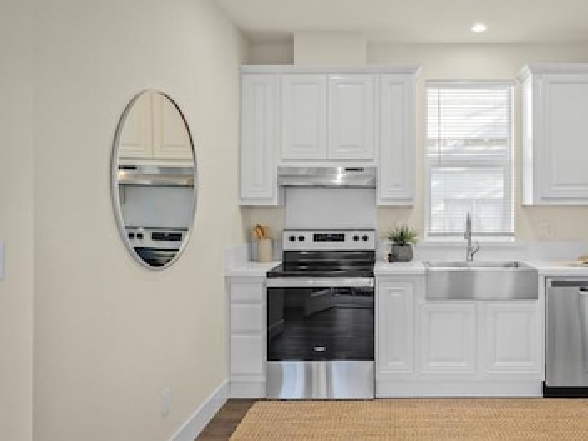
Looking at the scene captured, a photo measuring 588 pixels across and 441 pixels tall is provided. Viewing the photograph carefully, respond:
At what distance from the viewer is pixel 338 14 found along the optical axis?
3813 millimetres

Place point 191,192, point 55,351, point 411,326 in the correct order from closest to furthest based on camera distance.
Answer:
point 55,351 < point 191,192 < point 411,326

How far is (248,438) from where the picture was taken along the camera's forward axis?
11.0 feet

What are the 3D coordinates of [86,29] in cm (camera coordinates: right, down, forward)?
(-78, -73, 222)

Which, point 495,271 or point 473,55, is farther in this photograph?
point 473,55

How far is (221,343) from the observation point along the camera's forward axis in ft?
12.9

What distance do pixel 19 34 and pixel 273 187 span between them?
2542 millimetres

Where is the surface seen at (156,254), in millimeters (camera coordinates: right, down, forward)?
(-654, 163, 2825)

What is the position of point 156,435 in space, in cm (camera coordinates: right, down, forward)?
(-66, 105, 289)

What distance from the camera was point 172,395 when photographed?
10.1ft

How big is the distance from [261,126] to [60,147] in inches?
92.8

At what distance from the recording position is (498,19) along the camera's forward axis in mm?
3752

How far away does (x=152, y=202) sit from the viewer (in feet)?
9.12

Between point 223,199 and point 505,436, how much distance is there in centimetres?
239

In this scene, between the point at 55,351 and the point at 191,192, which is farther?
the point at 191,192

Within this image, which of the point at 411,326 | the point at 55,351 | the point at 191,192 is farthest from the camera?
the point at 411,326

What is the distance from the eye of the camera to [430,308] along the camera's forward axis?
383 centimetres

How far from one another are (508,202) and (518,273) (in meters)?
0.92

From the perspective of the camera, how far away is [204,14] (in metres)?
3.53

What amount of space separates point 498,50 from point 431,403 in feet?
9.39

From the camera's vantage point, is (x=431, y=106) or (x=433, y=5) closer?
(x=433, y=5)

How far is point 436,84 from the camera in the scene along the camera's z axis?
4.46 metres

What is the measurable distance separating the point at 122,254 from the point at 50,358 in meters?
0.59
